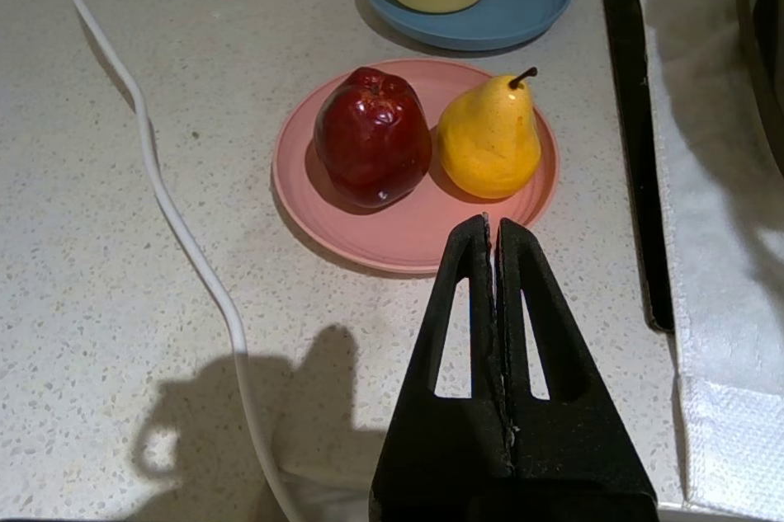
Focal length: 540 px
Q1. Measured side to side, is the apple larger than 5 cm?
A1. Yes

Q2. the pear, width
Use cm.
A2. roughly 6.2 cm

